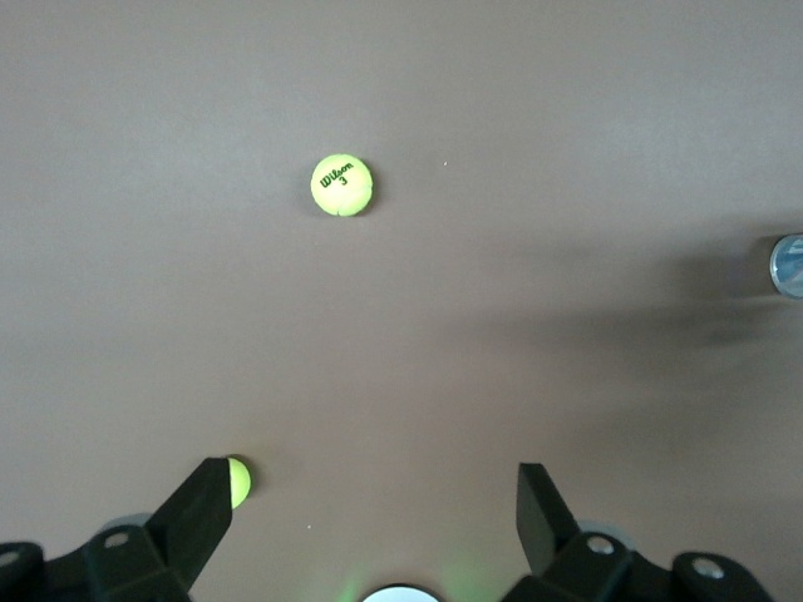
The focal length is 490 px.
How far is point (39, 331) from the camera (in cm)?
62.6
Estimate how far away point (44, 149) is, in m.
0.576
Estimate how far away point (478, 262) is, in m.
0.602
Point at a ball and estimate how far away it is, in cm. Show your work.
Location: (341, 184)
Opposite edges: (341, 154), (341, 216)
Apparent span = 216 − 154 = 62 px
Actual span ≈ 6.6 cm
Distance = focal length × actual span ÷ apparent span = 490 × 6.6 ÷ 62 = 52.2 cm
